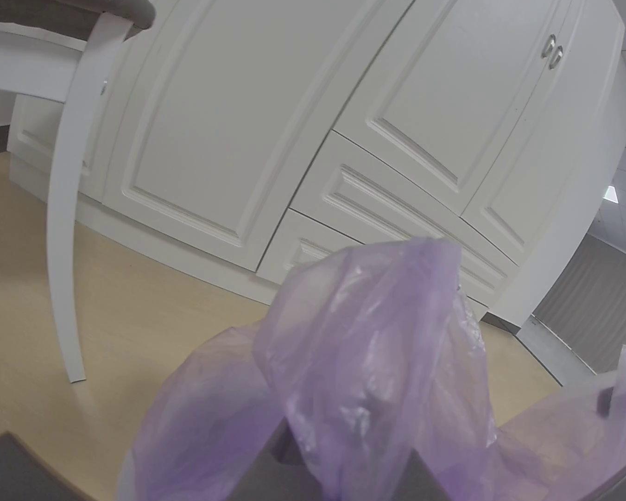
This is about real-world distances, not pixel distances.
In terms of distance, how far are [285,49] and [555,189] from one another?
0.89 meters

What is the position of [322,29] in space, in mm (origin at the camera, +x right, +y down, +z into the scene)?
(9, -416, 353)

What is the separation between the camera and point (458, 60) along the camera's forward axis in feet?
1.26

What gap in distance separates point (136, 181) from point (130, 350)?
337 mm

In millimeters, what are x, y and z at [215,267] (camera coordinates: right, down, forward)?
(-234, 41, 557)

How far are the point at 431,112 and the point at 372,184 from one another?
0.693 feet

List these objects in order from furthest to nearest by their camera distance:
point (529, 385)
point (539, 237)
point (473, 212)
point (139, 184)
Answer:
1. point (529, 385)
2. point (539, 237)
3. point (473, 212)
4. point (139, 184)

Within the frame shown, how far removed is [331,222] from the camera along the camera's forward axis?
0.53 m

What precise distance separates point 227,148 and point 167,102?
0.16 metres

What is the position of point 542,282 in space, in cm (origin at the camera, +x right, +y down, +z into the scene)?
(200.6, 28.9, 154.5)

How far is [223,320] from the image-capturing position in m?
0.50

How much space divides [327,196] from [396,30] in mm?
383

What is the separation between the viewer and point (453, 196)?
0.53 meters

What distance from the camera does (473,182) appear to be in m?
0.52

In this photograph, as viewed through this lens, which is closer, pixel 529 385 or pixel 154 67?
pixel 154 67

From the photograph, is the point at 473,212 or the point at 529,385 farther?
the point at 529,385

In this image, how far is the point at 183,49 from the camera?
343 millimetres

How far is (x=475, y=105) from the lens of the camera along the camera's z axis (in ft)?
1.42

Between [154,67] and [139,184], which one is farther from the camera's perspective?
[139,184]

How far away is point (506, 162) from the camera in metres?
0.50

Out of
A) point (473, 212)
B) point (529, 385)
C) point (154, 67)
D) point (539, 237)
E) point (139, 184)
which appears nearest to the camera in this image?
point (154, 67)

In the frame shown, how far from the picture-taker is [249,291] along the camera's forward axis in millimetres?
596

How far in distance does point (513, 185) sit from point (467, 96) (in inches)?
11.71
